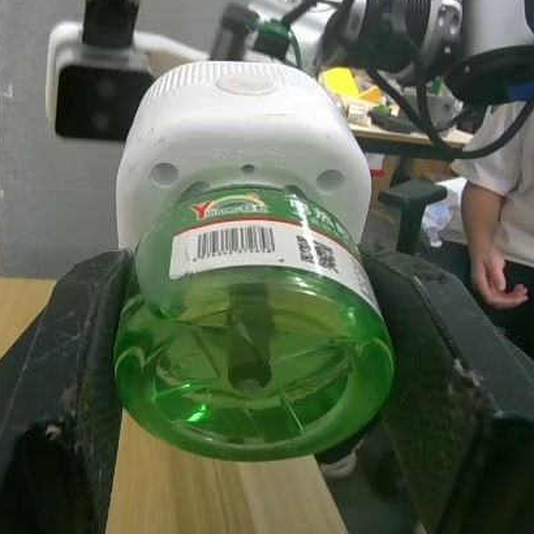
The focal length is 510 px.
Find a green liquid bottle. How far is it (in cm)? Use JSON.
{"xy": [255, 352], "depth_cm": 7.3}
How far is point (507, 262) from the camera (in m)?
0.953
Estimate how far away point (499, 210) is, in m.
0.954
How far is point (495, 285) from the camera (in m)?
0.948
